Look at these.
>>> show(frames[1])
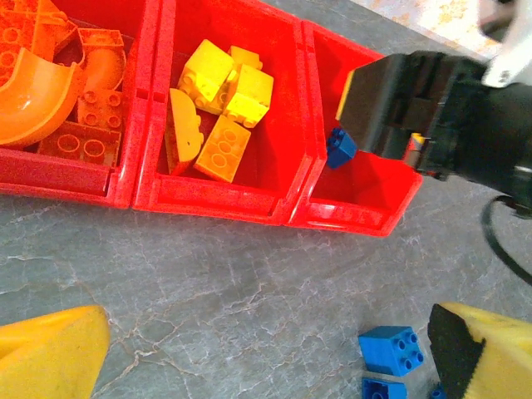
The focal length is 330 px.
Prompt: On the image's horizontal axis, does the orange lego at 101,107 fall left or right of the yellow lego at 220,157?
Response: left

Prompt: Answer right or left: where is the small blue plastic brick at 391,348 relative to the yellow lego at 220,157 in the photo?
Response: right

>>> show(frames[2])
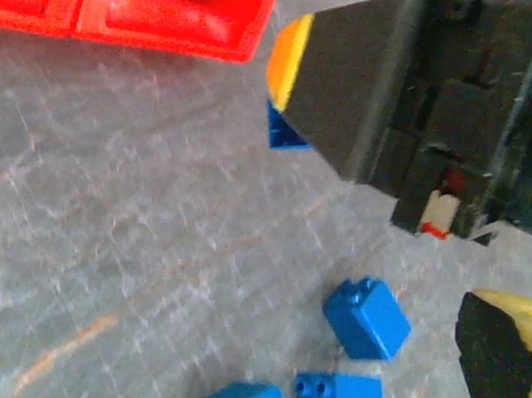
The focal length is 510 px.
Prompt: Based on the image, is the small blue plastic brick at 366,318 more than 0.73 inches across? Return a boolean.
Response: true

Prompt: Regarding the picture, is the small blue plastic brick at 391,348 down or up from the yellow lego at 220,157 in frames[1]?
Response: down

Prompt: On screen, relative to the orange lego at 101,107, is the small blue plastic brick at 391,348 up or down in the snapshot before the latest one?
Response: down

